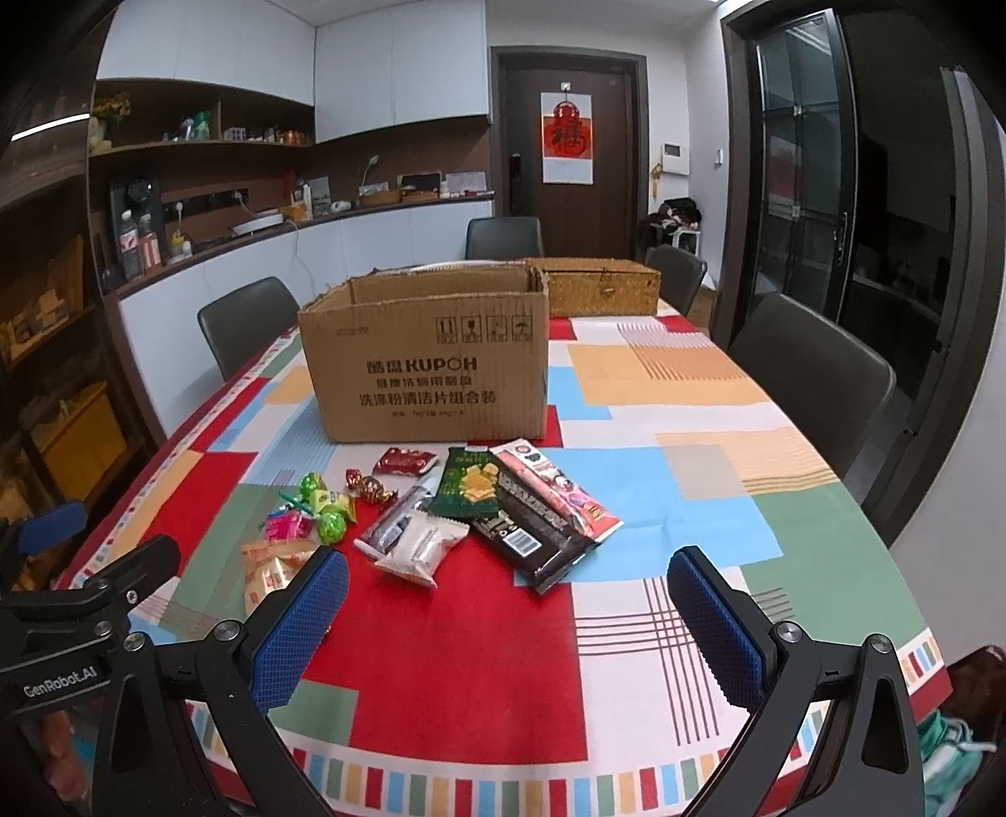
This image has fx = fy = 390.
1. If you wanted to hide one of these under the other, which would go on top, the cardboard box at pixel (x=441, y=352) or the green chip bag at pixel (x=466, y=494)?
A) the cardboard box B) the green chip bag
A) the cardboard box
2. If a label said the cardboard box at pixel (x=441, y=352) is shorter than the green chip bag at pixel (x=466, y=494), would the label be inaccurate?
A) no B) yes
B) yes
